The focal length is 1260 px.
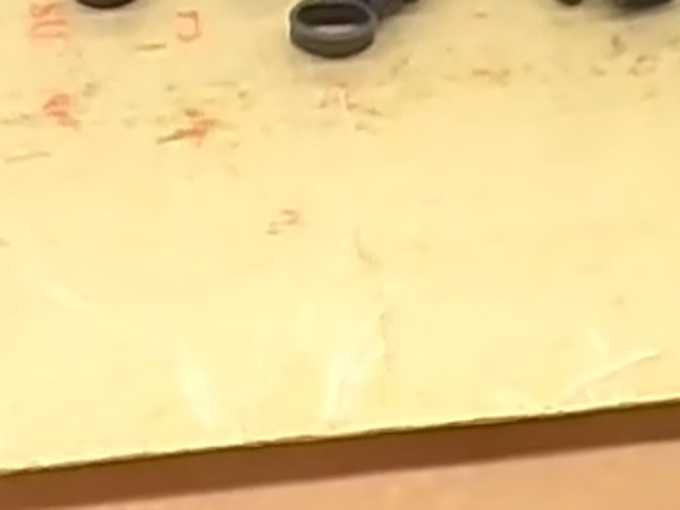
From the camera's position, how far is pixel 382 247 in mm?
308

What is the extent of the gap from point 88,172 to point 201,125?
0.101 feet

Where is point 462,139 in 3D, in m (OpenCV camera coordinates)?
(0.030, -0.029, 0.319)

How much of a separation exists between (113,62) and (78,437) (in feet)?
0.327

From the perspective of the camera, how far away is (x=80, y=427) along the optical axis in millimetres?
288

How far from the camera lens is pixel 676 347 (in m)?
0.299

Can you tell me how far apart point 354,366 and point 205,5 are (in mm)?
106

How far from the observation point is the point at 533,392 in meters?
0.293

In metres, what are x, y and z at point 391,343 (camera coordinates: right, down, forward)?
(0.012, 0.021, 0.297)

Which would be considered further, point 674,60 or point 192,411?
point 674,60

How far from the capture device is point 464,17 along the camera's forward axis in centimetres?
33.2

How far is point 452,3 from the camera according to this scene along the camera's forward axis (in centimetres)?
33.3

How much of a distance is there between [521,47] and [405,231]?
6.0 cm

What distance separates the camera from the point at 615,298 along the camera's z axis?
30.3 cm

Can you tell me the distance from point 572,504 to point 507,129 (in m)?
0.094

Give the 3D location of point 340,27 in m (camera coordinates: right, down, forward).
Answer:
(0.000, -0.058, 0.320)

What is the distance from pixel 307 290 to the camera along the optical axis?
0.304 m

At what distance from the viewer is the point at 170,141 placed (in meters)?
0.318

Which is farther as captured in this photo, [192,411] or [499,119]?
[499,119]

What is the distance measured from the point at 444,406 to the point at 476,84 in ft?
0.287
